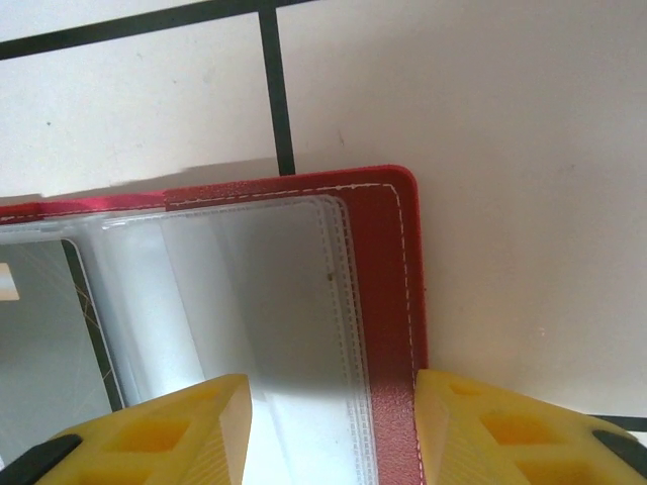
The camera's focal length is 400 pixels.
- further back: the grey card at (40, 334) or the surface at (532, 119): The grey card at (40, 334)
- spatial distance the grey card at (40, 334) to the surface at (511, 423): 124 mm
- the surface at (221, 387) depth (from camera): 82 mm
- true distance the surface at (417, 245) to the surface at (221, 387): 51 mm
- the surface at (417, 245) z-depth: 88 mm
